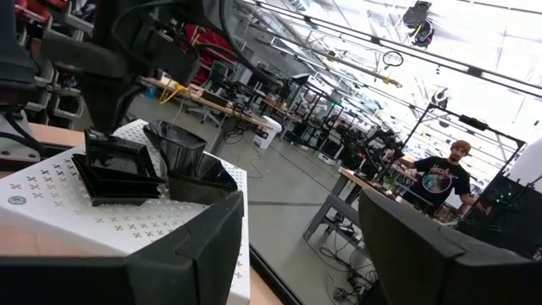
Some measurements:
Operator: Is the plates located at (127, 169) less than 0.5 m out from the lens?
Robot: yes
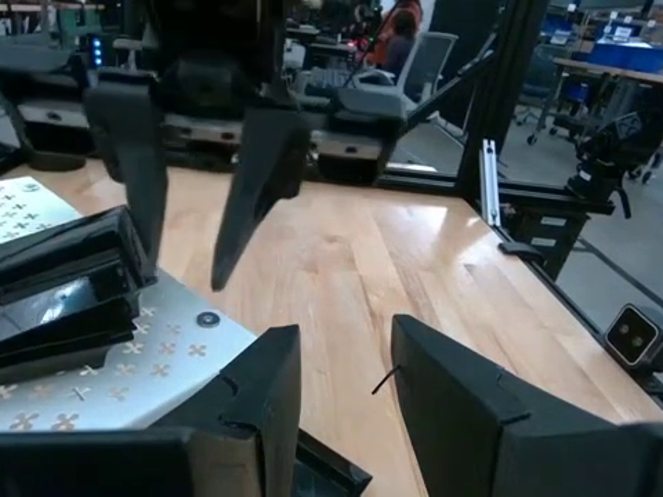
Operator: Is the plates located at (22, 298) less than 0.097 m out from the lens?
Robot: no
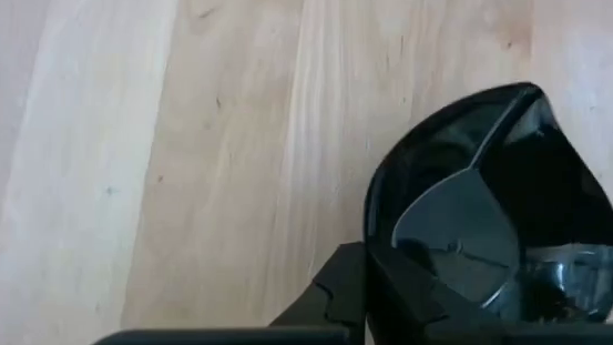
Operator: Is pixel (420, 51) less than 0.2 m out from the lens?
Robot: yes
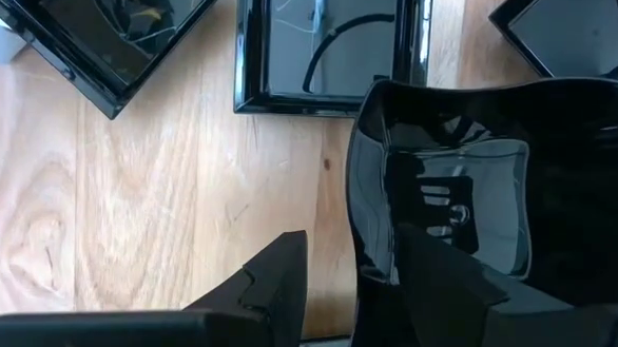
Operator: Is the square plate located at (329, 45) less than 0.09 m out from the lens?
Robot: no
